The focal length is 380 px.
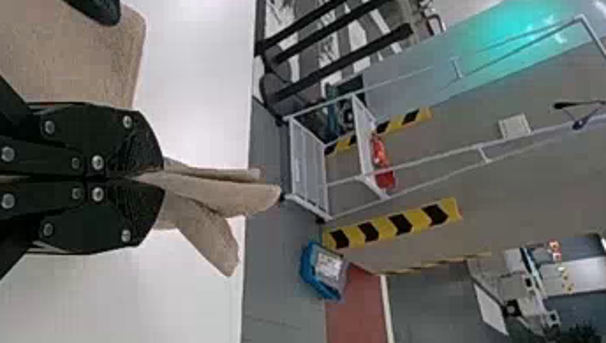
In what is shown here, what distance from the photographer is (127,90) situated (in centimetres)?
38.9

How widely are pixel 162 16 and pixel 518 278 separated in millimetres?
8305

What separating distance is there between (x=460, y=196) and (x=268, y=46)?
1.313m

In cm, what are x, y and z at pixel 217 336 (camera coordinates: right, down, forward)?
(-9.0, 17.5, 39.7)

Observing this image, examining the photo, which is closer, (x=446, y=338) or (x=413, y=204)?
(x=413, y=204)

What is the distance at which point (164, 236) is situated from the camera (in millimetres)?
384

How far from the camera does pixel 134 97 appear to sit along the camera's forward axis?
40.7cm

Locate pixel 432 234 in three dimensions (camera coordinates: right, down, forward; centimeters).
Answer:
(72.3, 35.6, 215.7)

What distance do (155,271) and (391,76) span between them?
8.037 ft

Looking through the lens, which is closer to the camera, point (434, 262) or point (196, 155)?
point (196, 155)

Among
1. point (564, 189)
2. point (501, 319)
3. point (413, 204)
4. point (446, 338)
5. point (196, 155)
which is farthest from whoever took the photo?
point (501, 319)

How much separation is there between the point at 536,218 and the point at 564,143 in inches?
17.89

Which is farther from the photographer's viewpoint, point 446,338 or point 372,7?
point 446,338

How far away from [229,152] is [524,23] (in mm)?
2310

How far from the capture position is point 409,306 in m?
3.307

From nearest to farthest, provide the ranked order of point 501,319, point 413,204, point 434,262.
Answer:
point 413,204 → point 434,262 → point 501,319

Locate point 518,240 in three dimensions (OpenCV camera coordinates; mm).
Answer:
(1265, 404, 2263)

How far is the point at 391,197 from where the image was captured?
2.118 meters

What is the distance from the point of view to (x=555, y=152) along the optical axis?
176.1cm

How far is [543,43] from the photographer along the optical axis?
2032mm

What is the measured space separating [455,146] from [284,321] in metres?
1.265

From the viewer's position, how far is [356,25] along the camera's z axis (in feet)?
15.807

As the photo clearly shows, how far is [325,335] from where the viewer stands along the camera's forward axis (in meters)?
2.086
